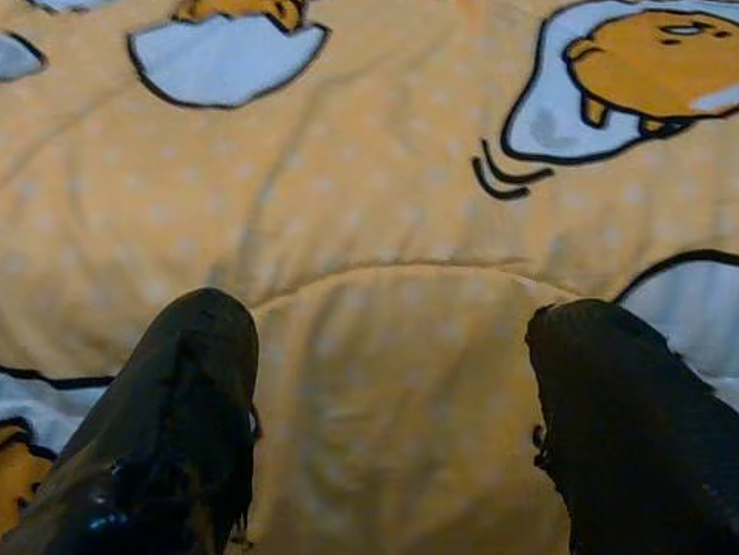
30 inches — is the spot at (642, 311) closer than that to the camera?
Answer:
yes
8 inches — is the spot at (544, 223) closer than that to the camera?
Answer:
no
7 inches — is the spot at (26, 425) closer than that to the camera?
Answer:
no
